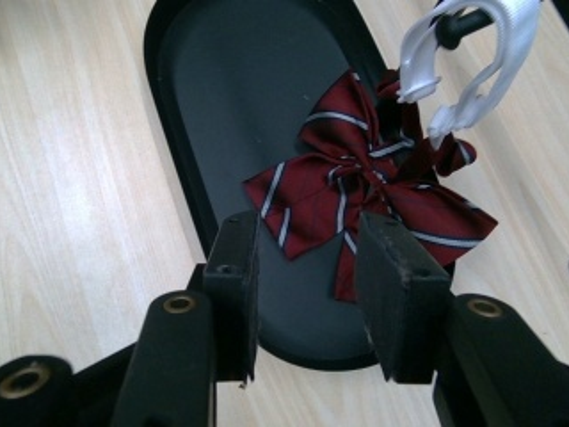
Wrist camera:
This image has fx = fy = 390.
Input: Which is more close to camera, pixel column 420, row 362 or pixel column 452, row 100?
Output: pixel column 420, row 362
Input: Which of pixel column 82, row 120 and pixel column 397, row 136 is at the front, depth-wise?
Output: It looks like pixel column 397, row 136 is nearer.
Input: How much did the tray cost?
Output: I can't tell the tray's price from a photo.
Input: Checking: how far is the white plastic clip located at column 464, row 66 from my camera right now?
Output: Depth: 30.2 centimetres.
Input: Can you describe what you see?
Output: I see a dark red bow with pale stripes lying partly in a black oval tray on a light wooden surface, with a curved white plastic object at the upper right and my black gripper fingers in front.
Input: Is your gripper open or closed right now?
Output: My gripper is open, with a gap between its two fingers.
